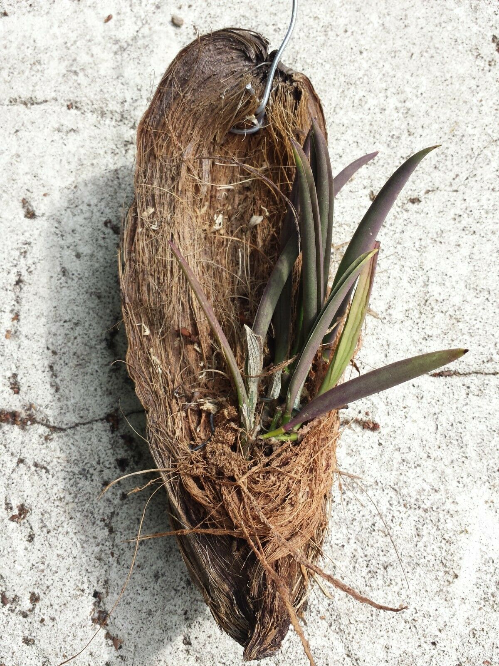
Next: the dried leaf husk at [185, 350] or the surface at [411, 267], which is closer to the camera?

The dried leaf husk at [185, 350]

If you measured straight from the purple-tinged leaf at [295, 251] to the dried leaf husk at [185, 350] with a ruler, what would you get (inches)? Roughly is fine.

3 inches

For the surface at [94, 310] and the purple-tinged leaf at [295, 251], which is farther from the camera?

The surface at [94, 310]

